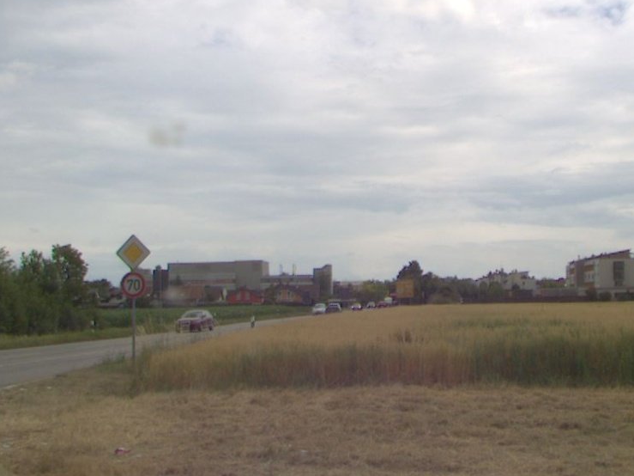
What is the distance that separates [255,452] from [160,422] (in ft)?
8.48

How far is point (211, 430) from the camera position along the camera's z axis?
988cm

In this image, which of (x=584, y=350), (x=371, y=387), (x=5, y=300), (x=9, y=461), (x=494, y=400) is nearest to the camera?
(x=9, y=461)

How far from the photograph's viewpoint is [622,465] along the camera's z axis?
8000 mm

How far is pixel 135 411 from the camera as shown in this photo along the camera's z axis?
476 inches

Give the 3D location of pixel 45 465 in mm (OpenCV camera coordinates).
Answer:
(-2593, 2102, 8133)

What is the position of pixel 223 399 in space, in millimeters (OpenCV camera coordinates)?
(-1478, 2488, 13381)

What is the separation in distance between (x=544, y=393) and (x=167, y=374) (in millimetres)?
7302

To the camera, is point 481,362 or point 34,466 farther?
point 481,362

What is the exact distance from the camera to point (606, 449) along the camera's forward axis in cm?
889

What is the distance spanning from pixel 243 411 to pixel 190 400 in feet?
4.17

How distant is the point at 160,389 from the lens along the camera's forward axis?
15.7 metres

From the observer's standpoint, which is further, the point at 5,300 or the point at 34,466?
the point at 5,300

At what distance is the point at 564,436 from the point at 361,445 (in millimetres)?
2724

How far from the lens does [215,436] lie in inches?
373

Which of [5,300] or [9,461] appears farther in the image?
[5,300]

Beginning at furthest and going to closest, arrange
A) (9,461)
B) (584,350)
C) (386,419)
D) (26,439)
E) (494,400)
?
(584,350) → (494,400) → (386,419) → (26,439) → (9,461)

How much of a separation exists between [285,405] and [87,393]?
414 cm

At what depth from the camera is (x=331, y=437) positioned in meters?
9.50

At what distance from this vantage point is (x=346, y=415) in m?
11.5

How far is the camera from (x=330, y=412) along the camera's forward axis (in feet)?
39.3

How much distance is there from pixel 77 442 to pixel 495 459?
15.0ft

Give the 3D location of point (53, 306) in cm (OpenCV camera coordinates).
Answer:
(-1849, 473, 6065)
